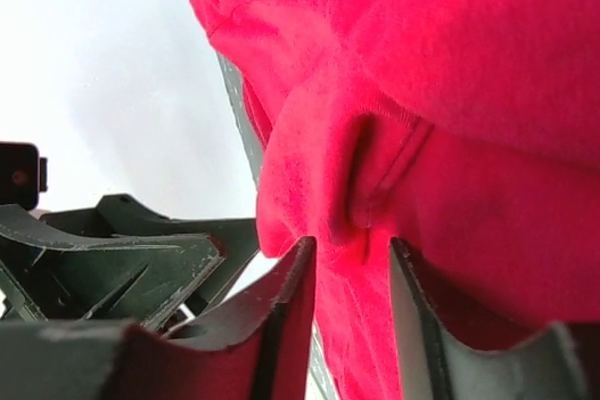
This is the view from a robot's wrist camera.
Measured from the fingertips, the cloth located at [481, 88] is 9 cm away.
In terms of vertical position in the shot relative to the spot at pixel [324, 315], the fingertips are further up.
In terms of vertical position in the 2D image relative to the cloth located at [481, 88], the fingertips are further down.
